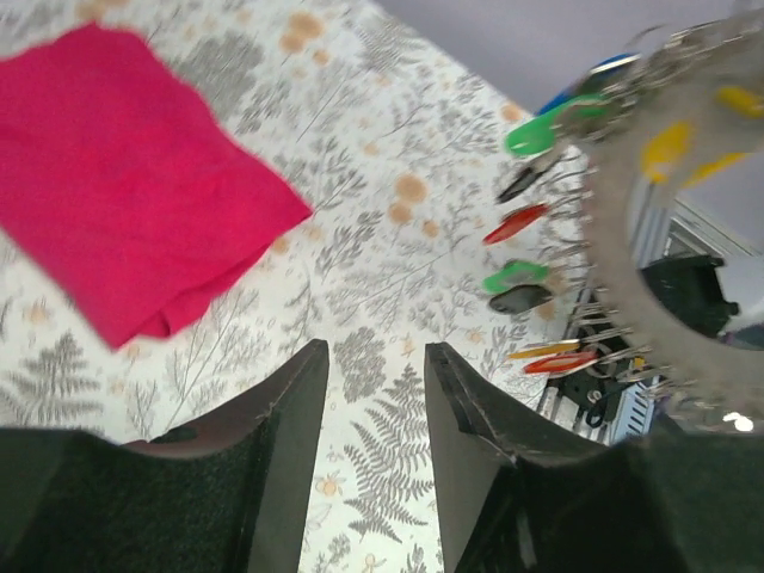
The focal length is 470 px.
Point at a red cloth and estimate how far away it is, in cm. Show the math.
Position in the image: (128, 196)
Endpoints: (30, 254), (199, 97)
Apparent size = √((199 - 30)² + (254 - 97)²) = 231 px
True size ≈ 22.5 cm
Distance from the camera = focal length · true size / apparent size = 470 · 22.5 / 231 = 45.8 cm
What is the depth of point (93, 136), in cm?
43.3
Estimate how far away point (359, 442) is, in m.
0.42
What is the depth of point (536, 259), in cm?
56.7
